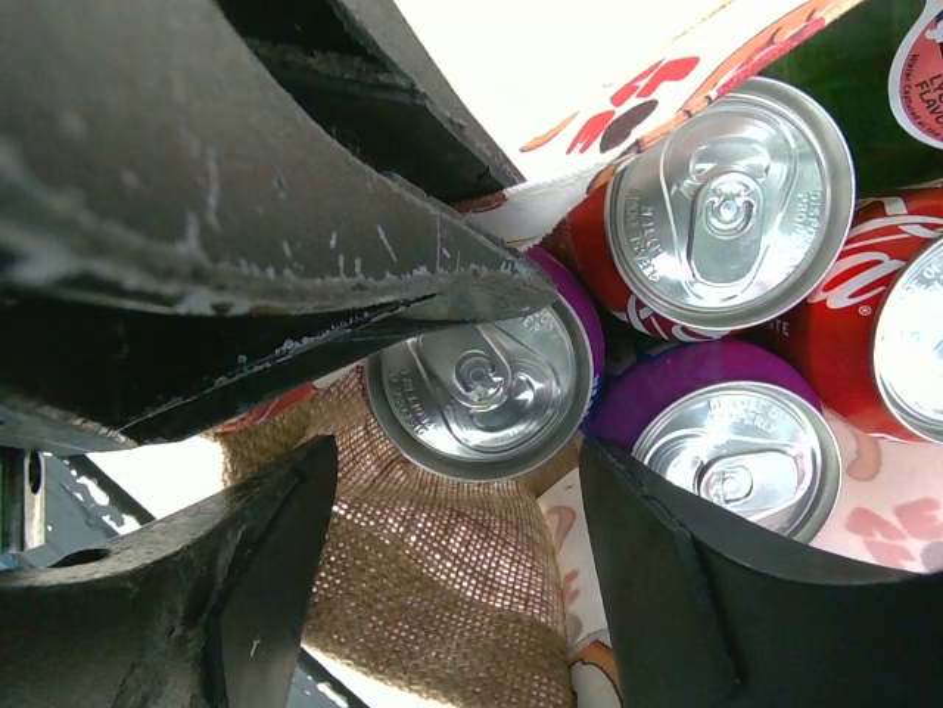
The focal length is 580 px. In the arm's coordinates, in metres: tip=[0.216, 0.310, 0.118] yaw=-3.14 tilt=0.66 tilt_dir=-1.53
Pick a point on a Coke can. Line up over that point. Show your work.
Coke can: at (722, 224)
Spot straight below the gripper: (456, 437)
Gap right in the picture ≈ 0.057 m
Gap up in the picture ≈ 0.054 m
Picture right, in the arm's axes = (cos(yaw), sin(yaw)) = (cos(-3.14), sin(-3.14)) = (-1.000, -0.002)
Picture up, in the arm's axes = (-sin(yaw), cos(yaw)) = (0.002, -1.000)
Move = gap right × picture right + gap up × picture up = 0.057 × (-1.000, -0.002) + 0.054 × (0.002, -1.000) = (-0.057, -0.054) m
Goal = tip + move = (0.216, 0.310) + (-0.057, -0.054) = (0.159, 0.256) m
Length of the move = √((-0.057)² + (-0.054)²) = 0.079 m
Lined up already (within 0.02 m)? 0.079 ≥ 0.02, so no
